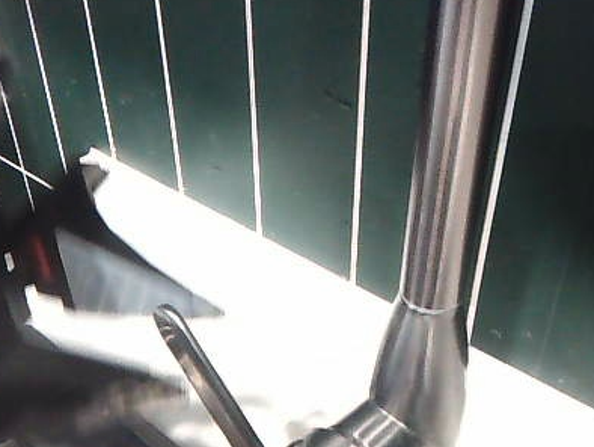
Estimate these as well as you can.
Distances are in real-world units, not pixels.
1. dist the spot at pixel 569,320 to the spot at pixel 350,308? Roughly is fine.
128 millimetres
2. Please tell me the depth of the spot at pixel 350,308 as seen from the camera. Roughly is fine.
398 millimetres
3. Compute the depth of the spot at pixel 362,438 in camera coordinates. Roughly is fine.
267 millimetres
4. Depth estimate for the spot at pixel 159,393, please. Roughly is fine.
247 millimetres
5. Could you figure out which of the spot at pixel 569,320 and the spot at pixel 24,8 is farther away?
The spot at pixel 24,8
